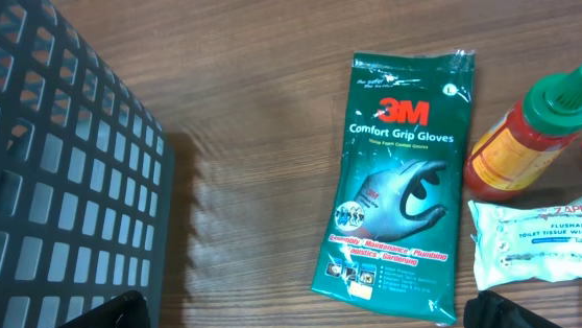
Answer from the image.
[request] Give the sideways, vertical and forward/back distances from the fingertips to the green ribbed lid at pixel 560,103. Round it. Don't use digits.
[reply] right: sixteen centimetres, up: three centimetres, forward: fourteen centimetres
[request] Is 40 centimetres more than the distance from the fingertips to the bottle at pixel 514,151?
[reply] yes
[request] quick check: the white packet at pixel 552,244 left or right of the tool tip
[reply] right
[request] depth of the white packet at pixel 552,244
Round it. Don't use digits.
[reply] thirty centimetres
